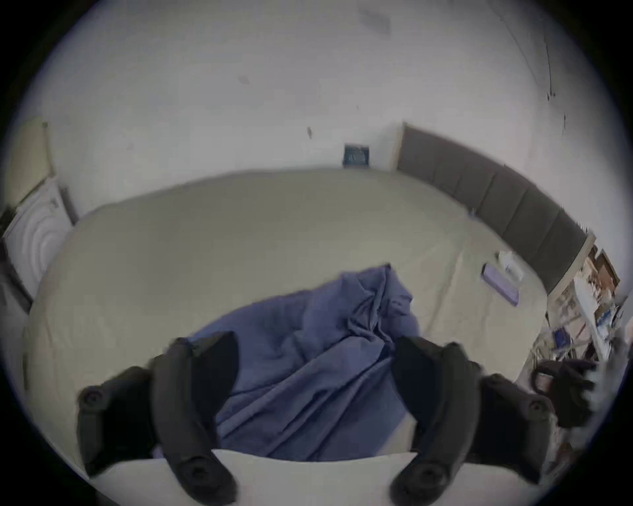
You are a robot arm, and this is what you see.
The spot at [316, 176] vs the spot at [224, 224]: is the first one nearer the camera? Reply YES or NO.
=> NO.
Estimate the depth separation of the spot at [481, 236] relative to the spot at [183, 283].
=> Depth difference is 230 millimetres.
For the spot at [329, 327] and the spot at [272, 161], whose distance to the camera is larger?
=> The spot at [272, 161] is further.
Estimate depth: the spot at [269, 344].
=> Roughly 227 millimetres.
